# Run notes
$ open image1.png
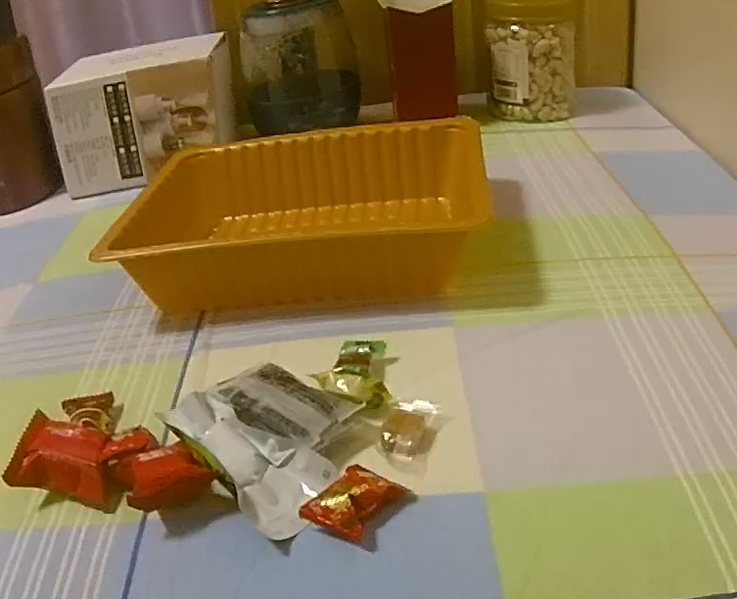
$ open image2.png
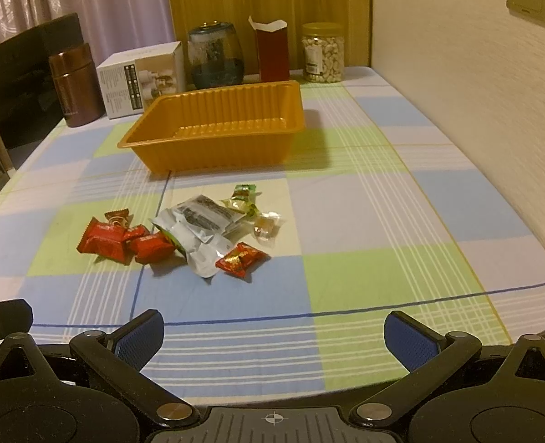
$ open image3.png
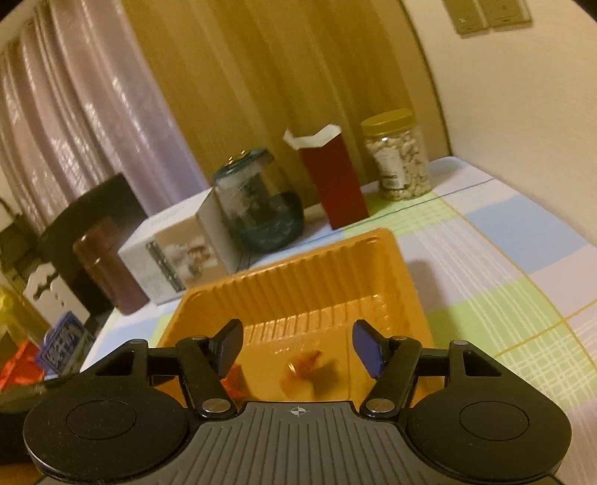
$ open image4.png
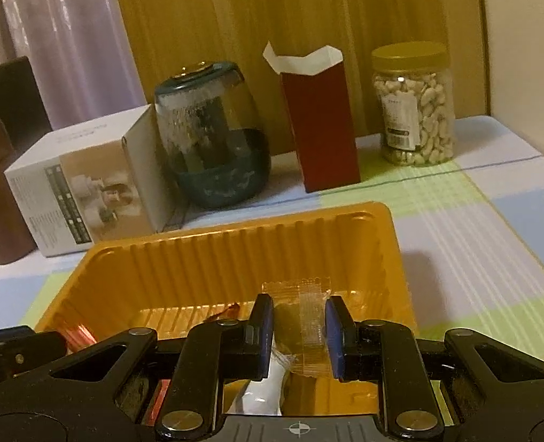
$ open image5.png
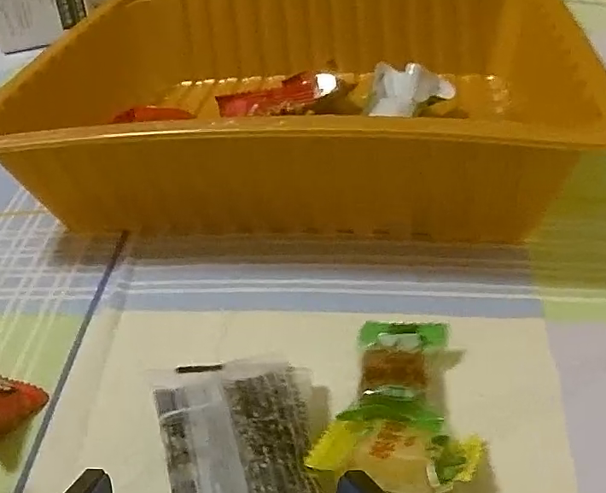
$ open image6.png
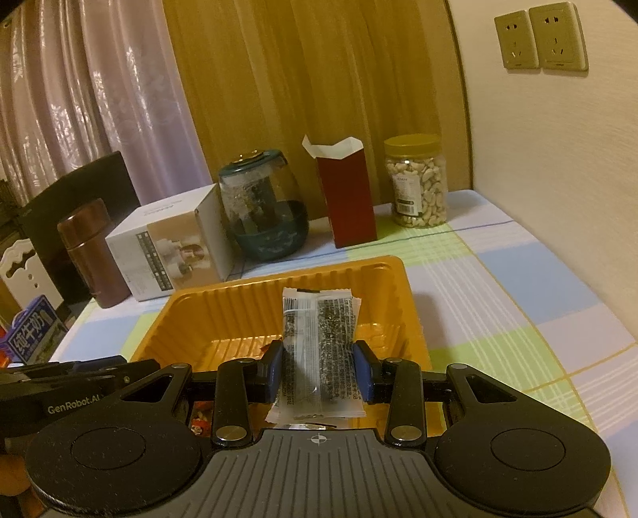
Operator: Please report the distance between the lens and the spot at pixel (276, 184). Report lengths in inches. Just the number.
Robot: 16.6
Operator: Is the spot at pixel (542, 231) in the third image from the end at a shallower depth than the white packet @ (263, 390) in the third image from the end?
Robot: no
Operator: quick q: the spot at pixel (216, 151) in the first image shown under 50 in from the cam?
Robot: yes
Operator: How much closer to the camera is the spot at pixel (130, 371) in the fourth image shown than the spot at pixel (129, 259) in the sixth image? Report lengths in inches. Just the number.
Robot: 13.5
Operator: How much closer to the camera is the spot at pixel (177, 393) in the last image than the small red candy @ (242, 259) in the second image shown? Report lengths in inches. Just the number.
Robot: 10.3
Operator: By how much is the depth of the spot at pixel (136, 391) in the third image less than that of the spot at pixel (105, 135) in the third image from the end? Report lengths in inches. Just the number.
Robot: 14.7
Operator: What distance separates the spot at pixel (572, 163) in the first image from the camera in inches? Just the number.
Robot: 26.6
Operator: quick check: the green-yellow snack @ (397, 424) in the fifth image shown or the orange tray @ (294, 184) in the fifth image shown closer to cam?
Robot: green-yellow snack
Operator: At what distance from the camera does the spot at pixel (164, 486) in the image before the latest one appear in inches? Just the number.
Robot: 7.0
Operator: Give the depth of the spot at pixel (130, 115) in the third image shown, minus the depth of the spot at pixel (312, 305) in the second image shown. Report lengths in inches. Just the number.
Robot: 33.2
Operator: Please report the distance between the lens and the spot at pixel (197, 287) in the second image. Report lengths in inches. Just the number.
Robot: 12.9
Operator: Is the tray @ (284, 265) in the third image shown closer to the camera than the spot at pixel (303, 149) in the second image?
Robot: yes
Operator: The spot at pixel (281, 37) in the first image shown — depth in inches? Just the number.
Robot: 28.7
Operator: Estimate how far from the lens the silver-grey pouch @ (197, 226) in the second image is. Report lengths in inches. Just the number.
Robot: 14.2
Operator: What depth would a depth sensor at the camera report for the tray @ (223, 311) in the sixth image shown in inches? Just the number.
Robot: 13.0
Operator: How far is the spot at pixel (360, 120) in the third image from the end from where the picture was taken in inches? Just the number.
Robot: 21.7
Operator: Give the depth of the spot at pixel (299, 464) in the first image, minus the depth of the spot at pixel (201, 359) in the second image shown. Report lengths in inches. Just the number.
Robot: 3.0
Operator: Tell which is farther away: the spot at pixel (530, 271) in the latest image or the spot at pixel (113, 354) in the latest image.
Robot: spot at pixel (113, 354) in the latest image
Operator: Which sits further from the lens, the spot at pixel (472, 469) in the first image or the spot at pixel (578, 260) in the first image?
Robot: spot at pixel (578, 260) in the first image
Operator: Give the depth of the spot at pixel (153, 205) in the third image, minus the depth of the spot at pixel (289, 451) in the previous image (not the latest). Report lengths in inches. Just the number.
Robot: 50.1
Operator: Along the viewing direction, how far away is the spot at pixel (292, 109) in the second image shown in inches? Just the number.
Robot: 20.4
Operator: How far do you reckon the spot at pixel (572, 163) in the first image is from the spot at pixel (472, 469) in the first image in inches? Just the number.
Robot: 16.2
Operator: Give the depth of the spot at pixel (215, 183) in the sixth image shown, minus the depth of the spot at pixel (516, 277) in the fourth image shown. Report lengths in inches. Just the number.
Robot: 9.6
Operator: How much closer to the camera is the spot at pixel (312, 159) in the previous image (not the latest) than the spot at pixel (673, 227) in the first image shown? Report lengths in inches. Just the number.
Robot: 12.9
